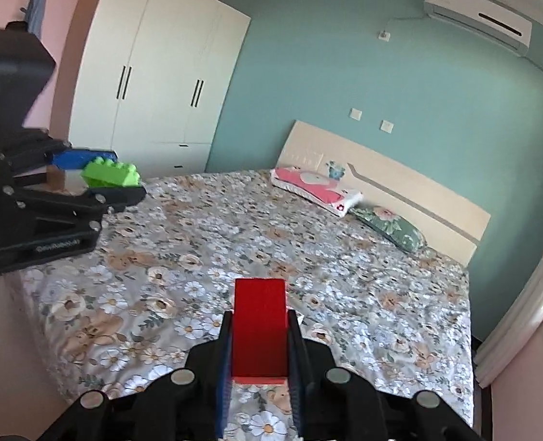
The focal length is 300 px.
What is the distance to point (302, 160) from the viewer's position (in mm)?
2477

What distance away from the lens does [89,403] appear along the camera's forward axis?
2.12 inches

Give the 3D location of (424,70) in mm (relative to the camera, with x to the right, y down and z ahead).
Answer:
(1196, -1198, 1880)

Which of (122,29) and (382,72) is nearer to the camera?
(122,29)

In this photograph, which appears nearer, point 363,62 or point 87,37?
point 87,37

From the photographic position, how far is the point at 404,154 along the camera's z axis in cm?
209.5

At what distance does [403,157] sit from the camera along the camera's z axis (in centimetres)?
210.4

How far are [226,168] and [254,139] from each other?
447 mm

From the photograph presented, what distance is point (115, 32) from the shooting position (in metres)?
1.618

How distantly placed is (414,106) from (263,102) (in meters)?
1.393

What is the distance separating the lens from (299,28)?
7.747 ft

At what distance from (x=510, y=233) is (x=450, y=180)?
0.640 metres

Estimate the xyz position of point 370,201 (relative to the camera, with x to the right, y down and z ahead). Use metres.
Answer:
(0.765, -0.153, 2.197)

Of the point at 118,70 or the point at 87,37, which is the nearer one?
the point at 87,37

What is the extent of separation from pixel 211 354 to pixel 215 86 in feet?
9.944

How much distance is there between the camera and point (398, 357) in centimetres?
81.3

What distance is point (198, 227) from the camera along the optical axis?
120.5 centimetres

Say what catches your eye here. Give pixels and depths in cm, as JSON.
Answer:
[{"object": "red block", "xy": [260, 334], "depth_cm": 9.9}]
